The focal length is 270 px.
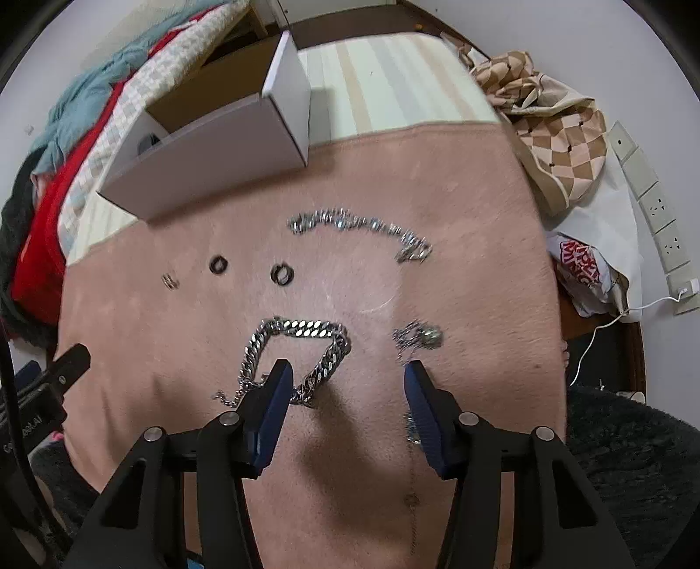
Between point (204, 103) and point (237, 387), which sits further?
point (204, 103)

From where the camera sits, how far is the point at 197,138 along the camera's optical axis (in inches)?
5.16

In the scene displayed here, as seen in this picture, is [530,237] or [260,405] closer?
[260,405]

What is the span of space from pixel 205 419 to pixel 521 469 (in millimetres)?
177

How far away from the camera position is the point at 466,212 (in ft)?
0.483

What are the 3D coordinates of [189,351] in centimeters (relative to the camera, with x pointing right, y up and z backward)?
(-11.1, -3.8, -16.3)

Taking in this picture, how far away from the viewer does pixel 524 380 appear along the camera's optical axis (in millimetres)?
119

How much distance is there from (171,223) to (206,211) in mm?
44

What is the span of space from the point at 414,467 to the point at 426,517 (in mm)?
36

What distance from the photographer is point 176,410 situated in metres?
0.154

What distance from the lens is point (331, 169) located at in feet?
0.570

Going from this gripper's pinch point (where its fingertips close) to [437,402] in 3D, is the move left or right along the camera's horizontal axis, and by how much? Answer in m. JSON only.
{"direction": "right", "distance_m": 0.030}

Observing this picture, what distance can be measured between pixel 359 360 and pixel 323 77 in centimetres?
27.2

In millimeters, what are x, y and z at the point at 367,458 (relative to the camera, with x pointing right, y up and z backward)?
(10, -86, -126)

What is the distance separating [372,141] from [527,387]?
0.190m

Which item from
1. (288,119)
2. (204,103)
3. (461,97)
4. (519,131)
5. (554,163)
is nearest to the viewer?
(288,119)

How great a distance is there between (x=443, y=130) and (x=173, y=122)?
28.1 centimetres

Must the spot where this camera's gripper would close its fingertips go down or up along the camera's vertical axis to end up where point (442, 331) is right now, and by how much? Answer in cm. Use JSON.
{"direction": "up", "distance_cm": 1.8}

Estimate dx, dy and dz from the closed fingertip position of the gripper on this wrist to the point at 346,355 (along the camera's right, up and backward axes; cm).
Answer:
(-0.2, 0.6, -1.3)

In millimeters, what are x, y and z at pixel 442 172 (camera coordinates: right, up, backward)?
(62, 82, -157)

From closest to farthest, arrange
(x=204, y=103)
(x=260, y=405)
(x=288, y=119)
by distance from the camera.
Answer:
(x=260, y=405), (x=288, y=119), (x=204, y=103)

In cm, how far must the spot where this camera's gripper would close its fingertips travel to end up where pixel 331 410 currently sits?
2.7

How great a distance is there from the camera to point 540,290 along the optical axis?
128mm

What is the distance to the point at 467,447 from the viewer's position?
6.7cm

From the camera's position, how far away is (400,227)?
0.153 m

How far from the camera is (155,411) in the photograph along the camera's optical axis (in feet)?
0.518

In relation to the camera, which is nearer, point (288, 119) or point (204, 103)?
point (288, 119)
